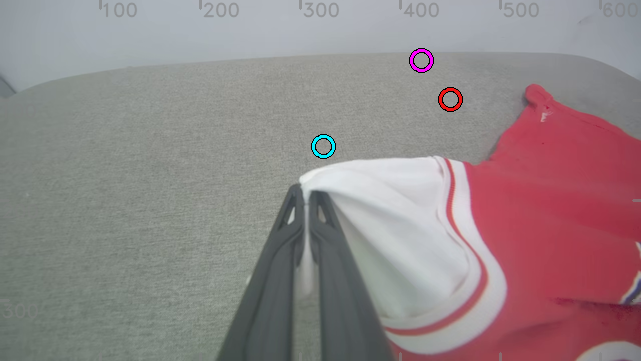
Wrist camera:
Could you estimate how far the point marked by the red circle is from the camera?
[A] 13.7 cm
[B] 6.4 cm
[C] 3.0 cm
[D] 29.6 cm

[D]

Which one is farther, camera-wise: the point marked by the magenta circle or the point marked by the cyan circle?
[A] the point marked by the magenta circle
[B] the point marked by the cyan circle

[A]

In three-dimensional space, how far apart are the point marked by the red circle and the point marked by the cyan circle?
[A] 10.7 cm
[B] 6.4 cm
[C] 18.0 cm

[C]

